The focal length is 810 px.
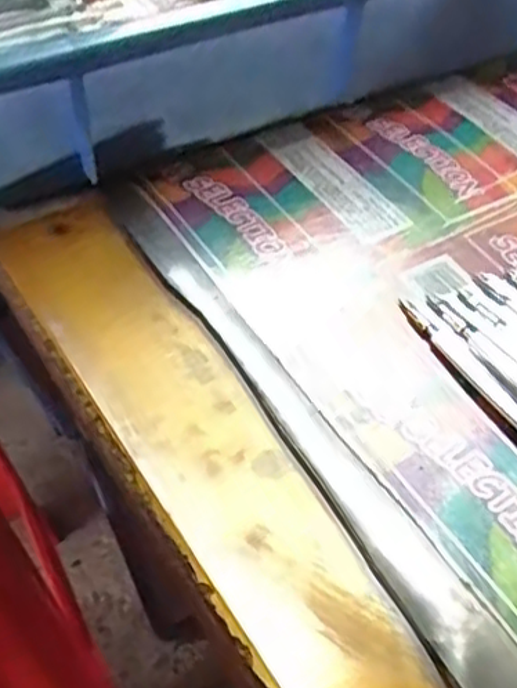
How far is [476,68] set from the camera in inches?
18.76

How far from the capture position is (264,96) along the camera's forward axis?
417mm

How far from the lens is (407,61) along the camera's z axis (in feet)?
1.47

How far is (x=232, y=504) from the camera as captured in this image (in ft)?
0.94

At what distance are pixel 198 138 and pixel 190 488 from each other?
19.9 centimetres

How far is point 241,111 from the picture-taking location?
41.6cm

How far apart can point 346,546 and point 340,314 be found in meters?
0.11

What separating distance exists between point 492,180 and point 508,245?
0.05m

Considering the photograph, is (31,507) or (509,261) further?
(31,507)

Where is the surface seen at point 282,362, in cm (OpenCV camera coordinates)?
(1.0, 0.7, 32.0)

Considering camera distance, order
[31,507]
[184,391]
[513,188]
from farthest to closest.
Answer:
[31,507] > [513,188] > [184,391]

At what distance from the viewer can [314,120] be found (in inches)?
17.41

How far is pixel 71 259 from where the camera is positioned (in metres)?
0.37

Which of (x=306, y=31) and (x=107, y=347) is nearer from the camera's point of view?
(x=107, y=347)

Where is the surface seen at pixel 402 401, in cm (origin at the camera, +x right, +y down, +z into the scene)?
(5.7, 2.3, 31.8)

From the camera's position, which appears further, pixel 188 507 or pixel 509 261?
pixel 509 261

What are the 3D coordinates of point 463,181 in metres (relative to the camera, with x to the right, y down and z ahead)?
(0.105, -0.083, 0.414)

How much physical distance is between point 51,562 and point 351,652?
82.8 cm

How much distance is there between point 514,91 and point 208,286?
0.24 m

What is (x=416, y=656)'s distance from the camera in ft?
0.81

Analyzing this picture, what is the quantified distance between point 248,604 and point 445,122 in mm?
298

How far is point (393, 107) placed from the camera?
0.46 meters

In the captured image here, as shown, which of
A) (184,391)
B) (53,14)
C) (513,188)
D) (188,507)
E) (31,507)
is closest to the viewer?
(188,507)
